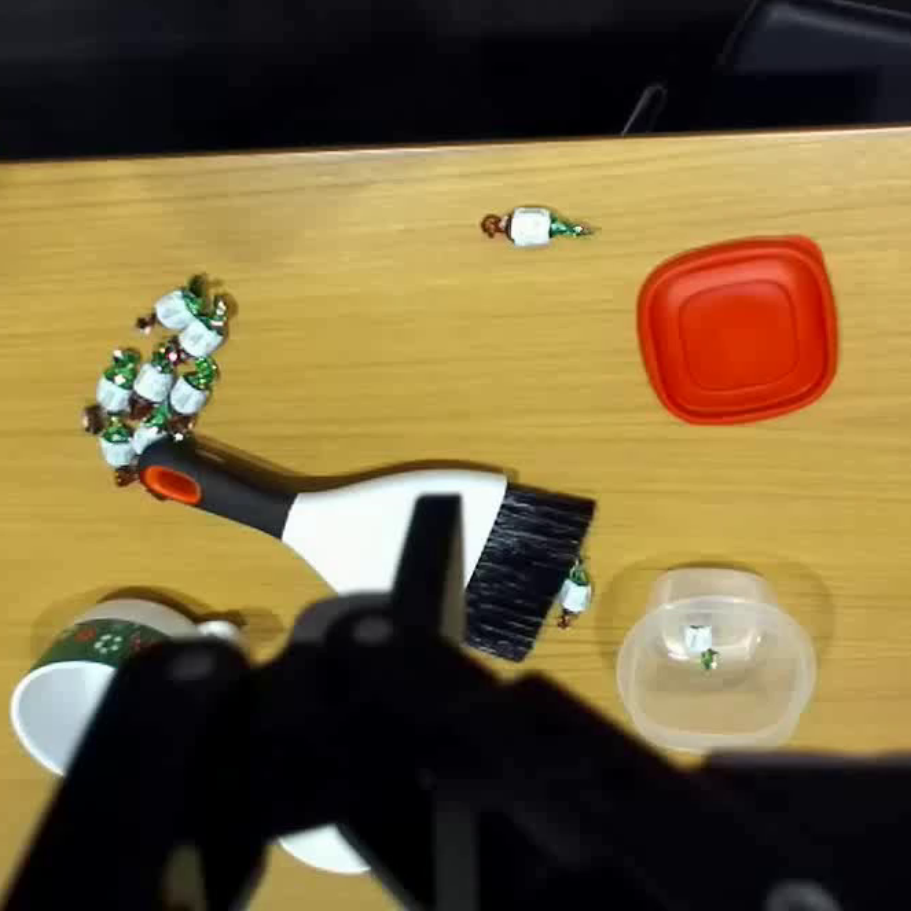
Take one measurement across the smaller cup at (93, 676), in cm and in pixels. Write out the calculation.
True span ≈ 13.1 cm
Edges: (18, 736), (176, 611)
Span in pixels = sqrt((176 - 18)^2 + (736 - 611)^2) = 201 px
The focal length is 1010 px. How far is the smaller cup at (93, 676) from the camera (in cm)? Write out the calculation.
Distance = focal length * true span / span in pixels = 1010 * 13.1 / 201 = 65.8 cm
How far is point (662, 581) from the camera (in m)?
0.687
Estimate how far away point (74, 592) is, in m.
0.737
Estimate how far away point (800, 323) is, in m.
0.594
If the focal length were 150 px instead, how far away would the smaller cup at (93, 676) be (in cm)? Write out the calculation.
Distance = focal length * true span / span in pixels = 150 * 13.1 / 201 = 9.8 cm
